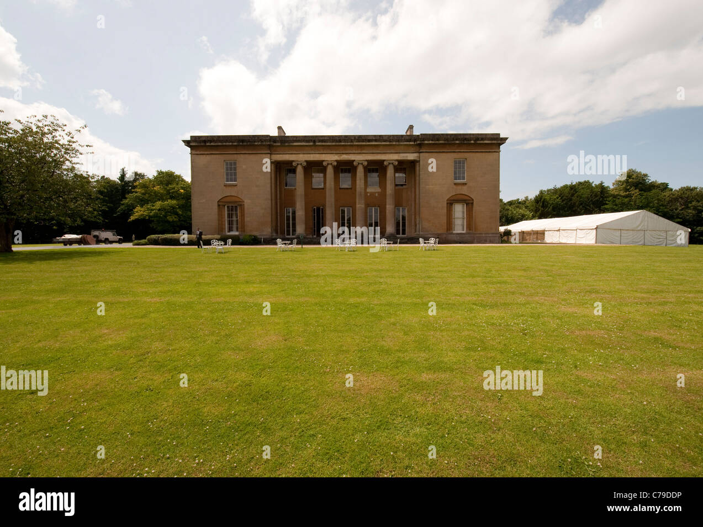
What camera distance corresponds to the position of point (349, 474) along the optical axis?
9.41ft

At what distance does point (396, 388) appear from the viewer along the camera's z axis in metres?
4.26

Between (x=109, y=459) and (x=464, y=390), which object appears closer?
(x=109, y=459)

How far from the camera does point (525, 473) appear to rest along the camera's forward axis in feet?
9.51

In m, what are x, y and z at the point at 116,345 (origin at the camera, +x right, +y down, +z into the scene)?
(-4.24, 1.48, 5.69)

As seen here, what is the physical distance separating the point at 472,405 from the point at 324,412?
1816 millimetres

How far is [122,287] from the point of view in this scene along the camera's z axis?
10.2m

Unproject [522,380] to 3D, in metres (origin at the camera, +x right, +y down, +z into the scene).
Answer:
(2.41, 1.65, 4.48)

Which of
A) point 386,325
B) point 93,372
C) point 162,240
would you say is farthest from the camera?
point 162,240

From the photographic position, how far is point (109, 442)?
3.31 m

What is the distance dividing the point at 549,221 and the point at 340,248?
4531cm

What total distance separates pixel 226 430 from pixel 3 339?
19.4 feet

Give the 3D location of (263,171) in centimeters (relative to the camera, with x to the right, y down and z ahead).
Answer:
(-999, -1052, 3599)

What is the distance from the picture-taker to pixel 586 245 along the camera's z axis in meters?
34.7

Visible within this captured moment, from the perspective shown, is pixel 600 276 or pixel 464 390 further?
pixel 600 276

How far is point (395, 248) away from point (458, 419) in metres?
23.4

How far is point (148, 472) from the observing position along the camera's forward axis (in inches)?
116

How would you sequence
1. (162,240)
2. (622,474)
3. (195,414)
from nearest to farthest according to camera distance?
(622,474), (195,414), (162,240)

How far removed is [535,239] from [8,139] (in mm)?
64685

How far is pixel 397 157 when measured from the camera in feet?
119

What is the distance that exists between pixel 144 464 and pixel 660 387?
628 centimetres

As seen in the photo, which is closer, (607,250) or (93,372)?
(93,372)

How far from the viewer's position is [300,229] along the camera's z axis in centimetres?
3622
